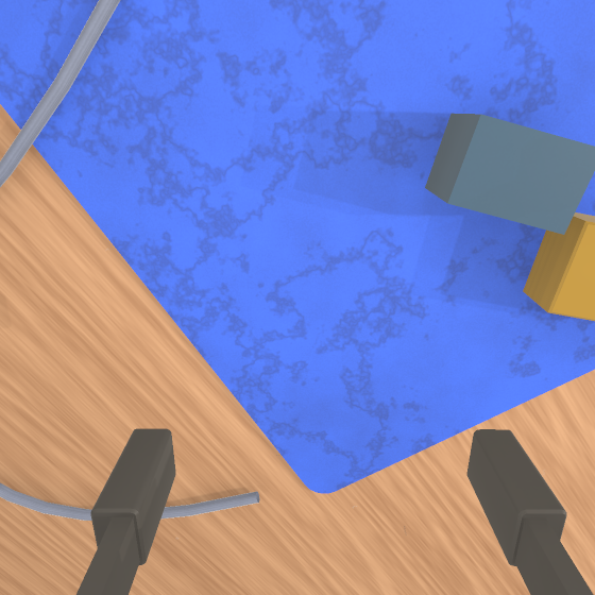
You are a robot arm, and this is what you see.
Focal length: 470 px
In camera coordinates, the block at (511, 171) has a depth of 15.6 cm.
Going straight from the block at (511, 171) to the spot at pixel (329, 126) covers 6.9 cm.
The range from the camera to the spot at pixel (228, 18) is 17.2 cm.
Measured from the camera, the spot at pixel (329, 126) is 18.5 cm away.
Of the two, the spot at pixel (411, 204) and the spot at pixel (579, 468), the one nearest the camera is the spot at pixel (411, 204).
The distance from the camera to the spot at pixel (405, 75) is 17.7 cm.
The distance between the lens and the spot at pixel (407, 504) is 25.7 cm.
